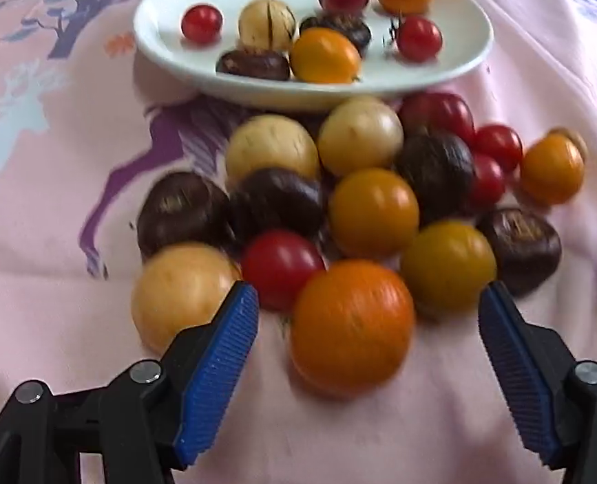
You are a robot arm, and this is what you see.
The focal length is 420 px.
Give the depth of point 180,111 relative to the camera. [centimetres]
It's about 23.9 cm away.
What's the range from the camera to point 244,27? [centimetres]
The camera is 25.0 cm from point 244,27.
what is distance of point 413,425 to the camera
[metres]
Roughly 0.138 m from the viewpoint.
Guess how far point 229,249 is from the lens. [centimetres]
Roughly 17.8 cm from the viewpoint.
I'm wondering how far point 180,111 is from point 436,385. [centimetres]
Roughly 20.1 cm.
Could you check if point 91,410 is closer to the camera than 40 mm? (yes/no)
No
